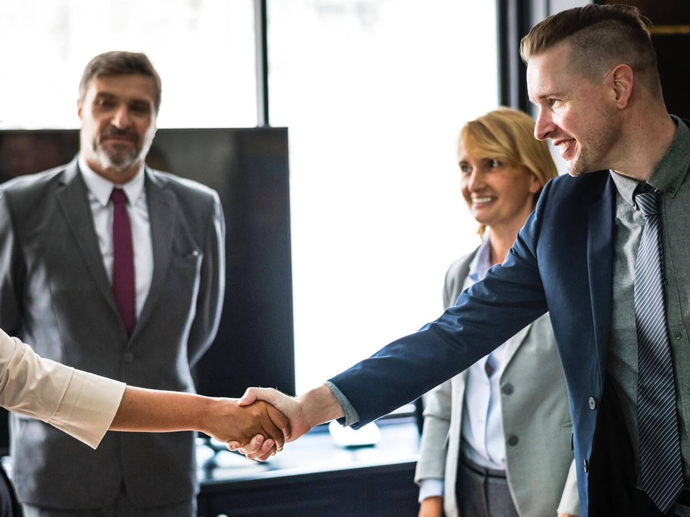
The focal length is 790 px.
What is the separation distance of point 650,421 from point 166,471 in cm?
157

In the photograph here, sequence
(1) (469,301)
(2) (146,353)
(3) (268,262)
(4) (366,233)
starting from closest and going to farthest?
(1) (469,301) → (2) (146,353) → (3) (268,262) → (4) (366,233)

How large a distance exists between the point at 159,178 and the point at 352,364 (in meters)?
1.37

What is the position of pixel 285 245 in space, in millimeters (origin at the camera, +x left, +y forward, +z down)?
(244, 3202, -54)

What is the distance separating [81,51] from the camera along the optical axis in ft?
11.2

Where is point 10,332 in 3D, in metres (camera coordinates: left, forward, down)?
(1.14, 2.64, 0.25)

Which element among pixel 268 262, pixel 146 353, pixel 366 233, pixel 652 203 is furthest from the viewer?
pixel 366 233

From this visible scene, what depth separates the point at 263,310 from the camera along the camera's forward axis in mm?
3172

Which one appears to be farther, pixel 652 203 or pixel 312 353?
pixel 312 353

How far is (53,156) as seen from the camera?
2.95 metres

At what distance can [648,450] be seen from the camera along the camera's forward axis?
5.68ft

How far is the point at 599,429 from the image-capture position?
177cm

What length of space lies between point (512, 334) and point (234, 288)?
133cm

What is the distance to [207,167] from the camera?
312cm

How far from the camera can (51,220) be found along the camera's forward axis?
267 cm

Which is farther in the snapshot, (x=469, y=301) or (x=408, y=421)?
(x=408, y=421)

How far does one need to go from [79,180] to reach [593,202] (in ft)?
5.77

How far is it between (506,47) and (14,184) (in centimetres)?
257

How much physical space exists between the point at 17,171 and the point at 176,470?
126 centimetres

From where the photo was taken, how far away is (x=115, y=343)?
8.54ft

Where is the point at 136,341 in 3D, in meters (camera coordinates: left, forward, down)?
(0.70, 2.63, 0.28)

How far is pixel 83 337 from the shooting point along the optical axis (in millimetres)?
2574
